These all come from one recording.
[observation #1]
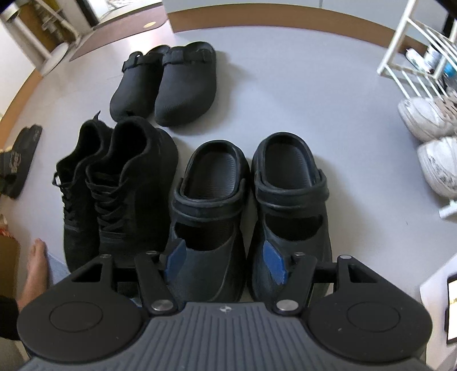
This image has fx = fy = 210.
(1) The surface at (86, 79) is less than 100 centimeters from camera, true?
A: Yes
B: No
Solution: A: Yes
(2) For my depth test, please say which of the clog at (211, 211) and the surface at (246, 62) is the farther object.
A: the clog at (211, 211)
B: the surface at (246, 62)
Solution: B: the surface at (246, 62)
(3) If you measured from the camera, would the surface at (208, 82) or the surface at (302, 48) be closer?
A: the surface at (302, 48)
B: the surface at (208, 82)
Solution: B: the surface at (208, 82)
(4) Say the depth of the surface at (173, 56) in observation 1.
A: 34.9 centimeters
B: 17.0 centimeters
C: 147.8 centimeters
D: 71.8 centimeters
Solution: A: 34.9 centimeters
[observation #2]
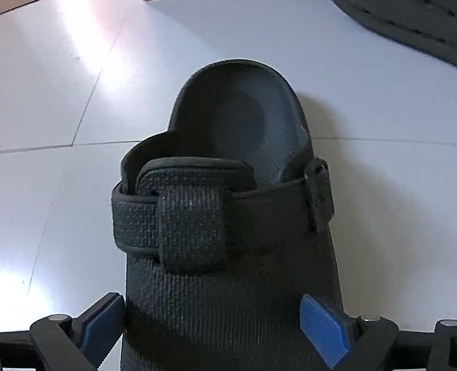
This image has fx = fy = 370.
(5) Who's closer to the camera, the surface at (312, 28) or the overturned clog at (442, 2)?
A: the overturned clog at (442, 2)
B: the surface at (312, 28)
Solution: A: the overturned clog at (442, 2)
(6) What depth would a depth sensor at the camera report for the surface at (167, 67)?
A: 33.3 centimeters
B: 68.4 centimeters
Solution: A: 33.3 centimeters
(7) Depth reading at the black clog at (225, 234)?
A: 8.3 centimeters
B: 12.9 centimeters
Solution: B: 12.9 centimeters
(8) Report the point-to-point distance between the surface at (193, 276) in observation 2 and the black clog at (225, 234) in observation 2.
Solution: 1.9 centimeters
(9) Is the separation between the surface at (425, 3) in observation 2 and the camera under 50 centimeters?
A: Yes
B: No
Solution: A: Yes
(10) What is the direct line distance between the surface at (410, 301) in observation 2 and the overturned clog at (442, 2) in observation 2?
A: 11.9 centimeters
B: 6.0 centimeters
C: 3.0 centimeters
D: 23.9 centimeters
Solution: D: 23.9 centimeters
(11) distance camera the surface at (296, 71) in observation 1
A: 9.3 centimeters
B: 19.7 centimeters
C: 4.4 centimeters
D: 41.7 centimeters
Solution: D: 41.7 centimeters
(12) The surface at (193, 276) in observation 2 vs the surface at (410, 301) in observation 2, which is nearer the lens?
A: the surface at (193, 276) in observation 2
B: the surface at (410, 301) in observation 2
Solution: A: the surface at (193, 276) in observation 2
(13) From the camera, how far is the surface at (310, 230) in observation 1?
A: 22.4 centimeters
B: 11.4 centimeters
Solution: A: 22.4 centimeters
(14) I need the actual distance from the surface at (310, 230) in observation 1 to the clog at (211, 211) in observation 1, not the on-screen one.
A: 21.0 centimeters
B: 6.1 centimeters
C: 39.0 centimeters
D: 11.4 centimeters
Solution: D: 11.4 centimeters
